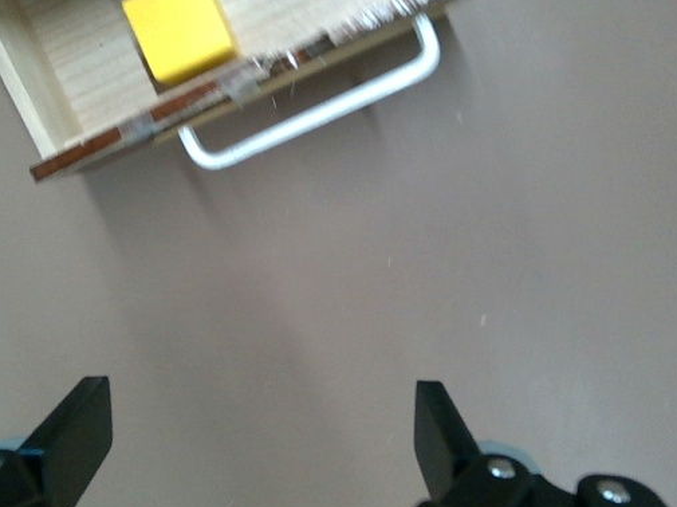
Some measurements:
If the image's left-right axis were kept as is, which side of the handle at pixel x=416, y=69 would the yellow block at pixel x=178, y=20 be on: left or right? Return JSON. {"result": "left"}
To reach the yellow block at pixel x=178, y=20 starting at the handle at pixel x=416, y=69, which would be the wrong way to move in the image, left or right? Return JSON. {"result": "right"}
